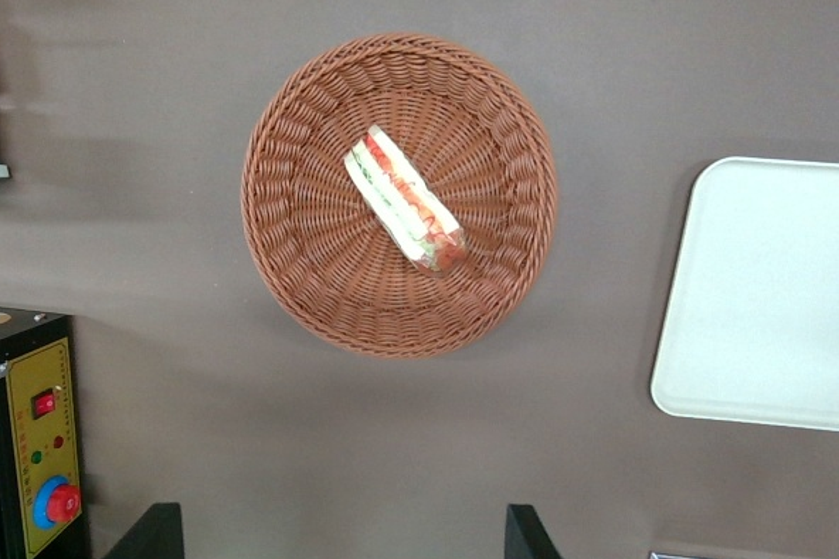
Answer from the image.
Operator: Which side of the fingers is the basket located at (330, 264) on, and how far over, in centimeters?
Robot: Looks like 4.6 centimeters left.
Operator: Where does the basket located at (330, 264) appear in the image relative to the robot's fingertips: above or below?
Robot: The basket located at (330, 264) appears above the robot's fingertips in the image.
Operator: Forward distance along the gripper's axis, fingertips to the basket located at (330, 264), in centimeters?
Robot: I'd say 42.7 centimeters.
